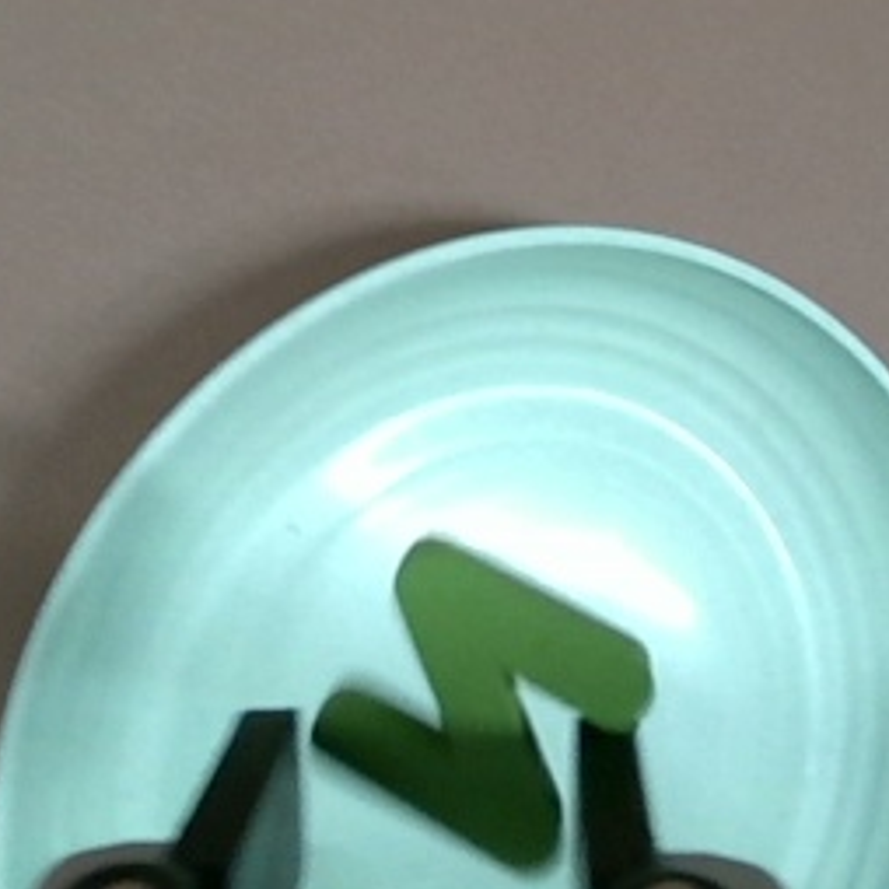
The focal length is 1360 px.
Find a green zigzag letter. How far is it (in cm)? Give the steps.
Location: (474, 698)
Edge pixels: (421, 815), (548, 593)
Size in pixels = √((548 - 421)² + (815 - 593)²) = 256 px
Real size ≈ 4.7 cm
Distance = focal length × real size / size in pixels = 1360 × 4.7 / 256 = 25.0 cm
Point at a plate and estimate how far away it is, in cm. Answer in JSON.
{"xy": [789, 484], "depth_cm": 27.9}
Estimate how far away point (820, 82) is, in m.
0.298
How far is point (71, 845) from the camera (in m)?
0.210
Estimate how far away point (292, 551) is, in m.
0.238
